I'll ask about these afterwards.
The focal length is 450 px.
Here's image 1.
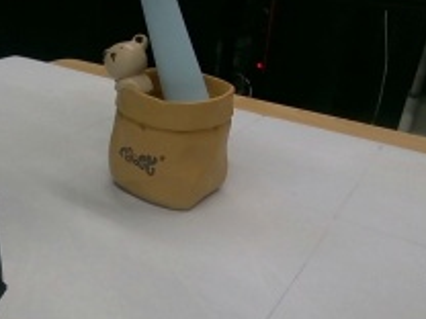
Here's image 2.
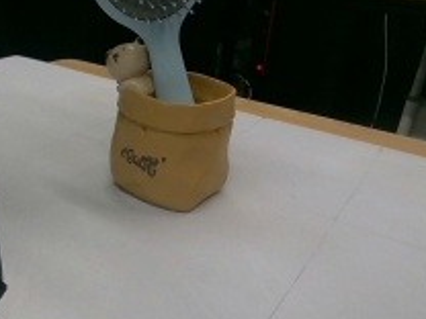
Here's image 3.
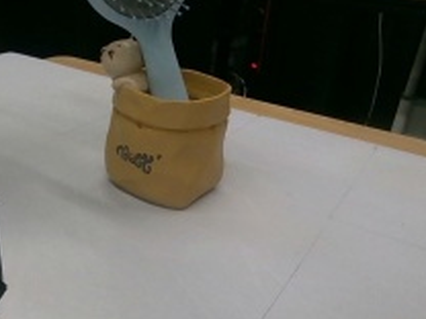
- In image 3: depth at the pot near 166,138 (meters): 0.27
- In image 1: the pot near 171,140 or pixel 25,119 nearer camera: pot near 171,140
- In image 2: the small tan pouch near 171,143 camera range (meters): 0.28
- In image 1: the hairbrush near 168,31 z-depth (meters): 0.27
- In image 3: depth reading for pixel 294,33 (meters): 1.84
